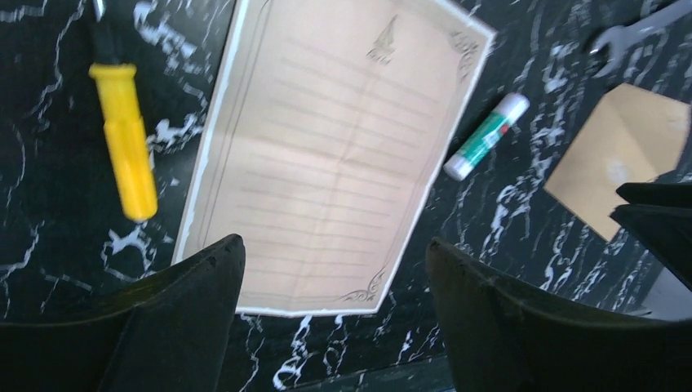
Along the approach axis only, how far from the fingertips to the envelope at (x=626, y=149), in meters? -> Roughly 0.234 meters ahead of the tips.
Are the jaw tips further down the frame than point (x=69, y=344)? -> No.
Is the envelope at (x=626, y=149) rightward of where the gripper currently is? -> Yes.
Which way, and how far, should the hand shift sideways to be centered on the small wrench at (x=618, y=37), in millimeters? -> Probably 259 millimeters right.
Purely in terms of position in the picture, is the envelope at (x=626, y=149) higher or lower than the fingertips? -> In the picture, the envelope at (x=626, y=149) appears higher than the fingertips.
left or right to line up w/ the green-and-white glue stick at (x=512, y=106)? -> right
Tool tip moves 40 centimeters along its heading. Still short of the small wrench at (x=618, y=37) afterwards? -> No.
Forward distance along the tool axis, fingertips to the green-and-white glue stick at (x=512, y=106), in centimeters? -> It's 15.8 centimeters.
